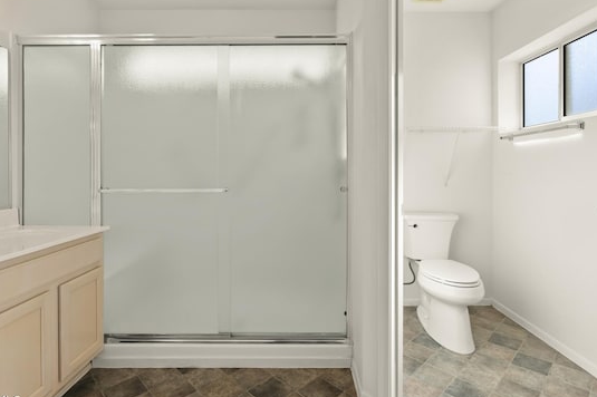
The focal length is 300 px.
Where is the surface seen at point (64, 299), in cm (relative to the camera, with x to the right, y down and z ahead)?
(-115, 49, 149)

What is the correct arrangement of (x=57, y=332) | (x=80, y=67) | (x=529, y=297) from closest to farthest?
1. (x=57, y=332)
2. (x=80, y=67)
3. (x=529, y=297)

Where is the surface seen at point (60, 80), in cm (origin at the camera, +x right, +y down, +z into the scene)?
(-147, -73, 182)

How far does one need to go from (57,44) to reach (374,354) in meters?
2.55

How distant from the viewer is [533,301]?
86.0 inches

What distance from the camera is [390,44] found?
52.3 inches

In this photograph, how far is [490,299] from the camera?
262cm

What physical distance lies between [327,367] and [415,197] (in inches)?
59.9

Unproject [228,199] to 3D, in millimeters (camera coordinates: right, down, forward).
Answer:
(-442, -1, 1885)

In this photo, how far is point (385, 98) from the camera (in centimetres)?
136

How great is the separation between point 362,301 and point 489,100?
2113 millimetres

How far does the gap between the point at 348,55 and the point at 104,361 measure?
2.38m

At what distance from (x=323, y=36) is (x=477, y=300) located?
1.92m

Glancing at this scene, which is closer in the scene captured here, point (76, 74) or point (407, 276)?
point (76, 74)

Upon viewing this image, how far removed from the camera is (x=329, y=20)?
7.78ft

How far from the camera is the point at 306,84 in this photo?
1.82 m

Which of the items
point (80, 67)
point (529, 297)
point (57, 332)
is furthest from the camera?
point (529, 297)

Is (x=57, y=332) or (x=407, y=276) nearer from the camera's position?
(x=57, y=332)

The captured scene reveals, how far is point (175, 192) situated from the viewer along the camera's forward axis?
1878 millimetres

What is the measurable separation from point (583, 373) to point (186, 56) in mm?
3022

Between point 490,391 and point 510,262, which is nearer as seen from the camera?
point 490,391

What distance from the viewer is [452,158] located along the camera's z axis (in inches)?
99.9

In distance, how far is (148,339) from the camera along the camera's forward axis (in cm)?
191
